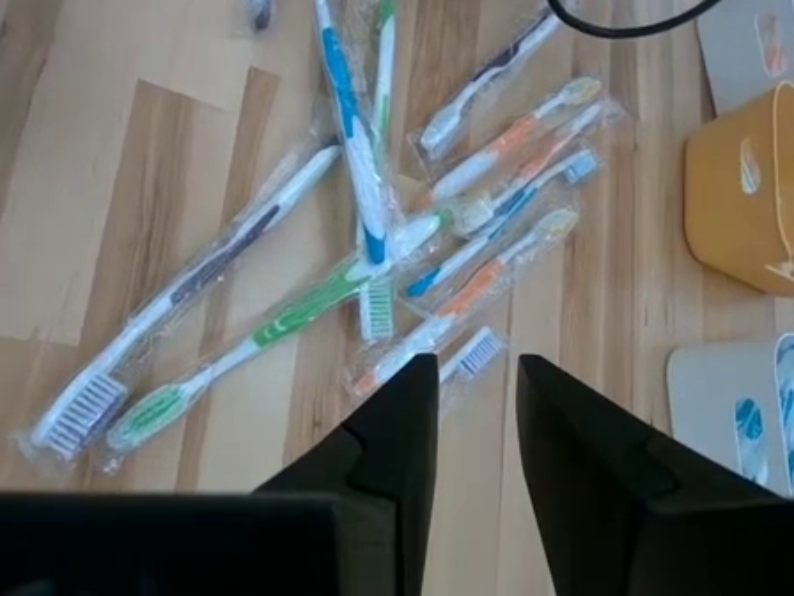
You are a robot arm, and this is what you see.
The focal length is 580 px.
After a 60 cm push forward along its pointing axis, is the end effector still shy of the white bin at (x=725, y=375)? No.
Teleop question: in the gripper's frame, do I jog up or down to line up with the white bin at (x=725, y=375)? Down.
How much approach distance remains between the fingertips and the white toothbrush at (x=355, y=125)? About 18.4 cm.
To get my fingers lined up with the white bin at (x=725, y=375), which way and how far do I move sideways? Right: 19.7 cm.
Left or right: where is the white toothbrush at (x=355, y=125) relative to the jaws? Left.
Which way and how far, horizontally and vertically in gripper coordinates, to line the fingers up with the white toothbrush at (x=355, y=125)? Left: 4.3 cm, up: 2.8 cm.
